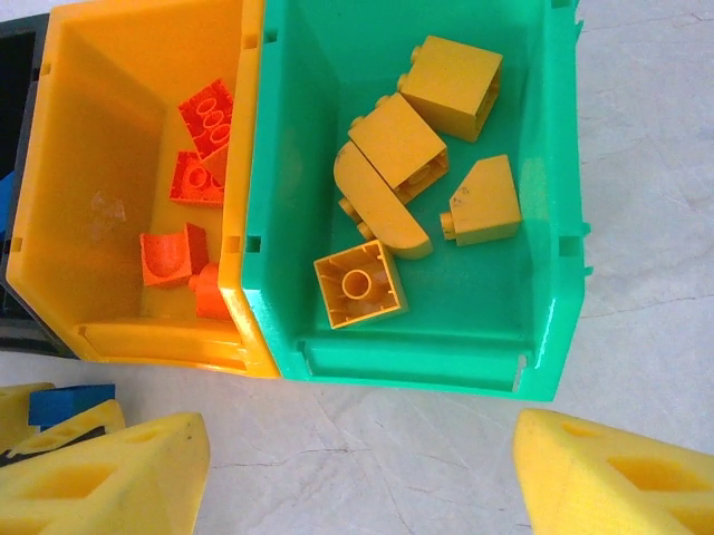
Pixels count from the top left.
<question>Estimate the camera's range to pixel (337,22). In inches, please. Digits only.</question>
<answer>8.0</answer>
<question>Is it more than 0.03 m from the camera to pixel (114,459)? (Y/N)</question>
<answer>Y</answer>
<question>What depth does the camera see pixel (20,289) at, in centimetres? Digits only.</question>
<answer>20.3</answer>
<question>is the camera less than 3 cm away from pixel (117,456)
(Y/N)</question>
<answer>N</answer>
